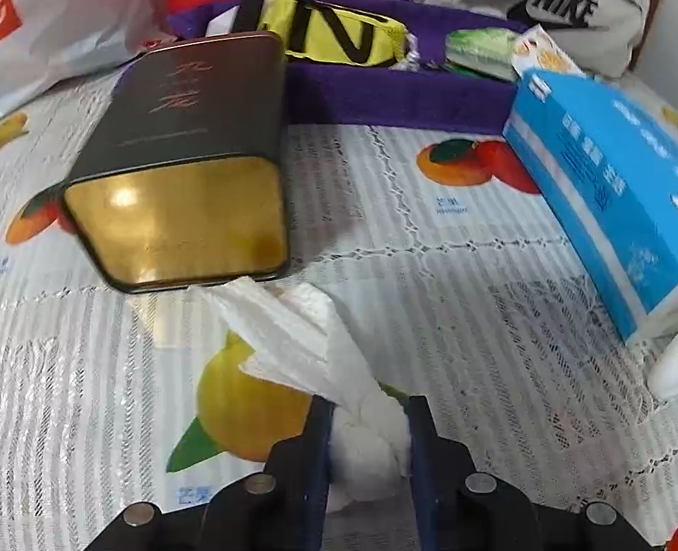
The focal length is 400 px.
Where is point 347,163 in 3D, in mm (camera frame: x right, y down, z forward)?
(4, -60, 209)

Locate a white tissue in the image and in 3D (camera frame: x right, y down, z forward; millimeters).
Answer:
(303, 335), at (-12, 20, 132)

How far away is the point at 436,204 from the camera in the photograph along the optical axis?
193 mm

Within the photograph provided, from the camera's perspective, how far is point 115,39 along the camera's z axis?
0.928ft

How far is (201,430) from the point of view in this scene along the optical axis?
0.395 feet

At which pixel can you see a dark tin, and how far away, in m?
[190,154], 0.111 m

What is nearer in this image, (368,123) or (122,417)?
(122,417)

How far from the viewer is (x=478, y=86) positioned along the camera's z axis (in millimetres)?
214

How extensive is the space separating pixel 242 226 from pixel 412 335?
0.073 m

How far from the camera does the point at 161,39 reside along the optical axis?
1.099 ft

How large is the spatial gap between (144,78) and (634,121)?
9.65 inches

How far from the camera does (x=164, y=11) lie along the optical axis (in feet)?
1.080

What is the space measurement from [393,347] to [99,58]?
36.8cm

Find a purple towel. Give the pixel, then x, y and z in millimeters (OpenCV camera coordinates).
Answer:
[395,87], at (31, -111, 215)

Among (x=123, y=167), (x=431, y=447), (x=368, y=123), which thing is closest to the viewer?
(x=431, y=447)

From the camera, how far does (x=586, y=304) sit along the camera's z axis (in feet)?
0.523

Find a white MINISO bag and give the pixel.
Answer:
(10, 4)

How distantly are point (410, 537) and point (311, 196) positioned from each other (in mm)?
152

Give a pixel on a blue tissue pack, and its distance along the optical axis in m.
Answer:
(627, 187), 0.133 m

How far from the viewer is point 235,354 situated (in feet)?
0.457

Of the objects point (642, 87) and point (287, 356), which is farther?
point (642, 87)

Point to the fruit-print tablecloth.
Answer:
(15,375)

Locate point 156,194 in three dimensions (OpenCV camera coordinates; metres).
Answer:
(-0.059, -0.027, 0.117)
